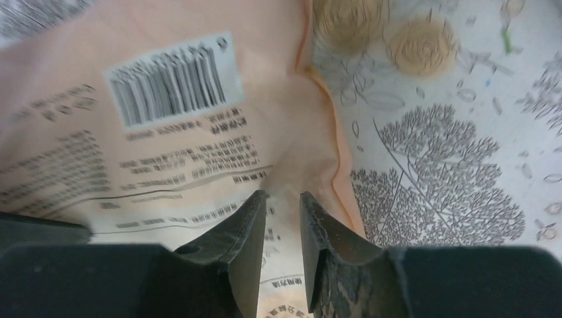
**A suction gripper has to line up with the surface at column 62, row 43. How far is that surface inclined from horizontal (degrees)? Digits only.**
12

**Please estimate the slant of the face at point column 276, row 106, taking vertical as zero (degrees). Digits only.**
76

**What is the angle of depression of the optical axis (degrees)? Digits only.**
74

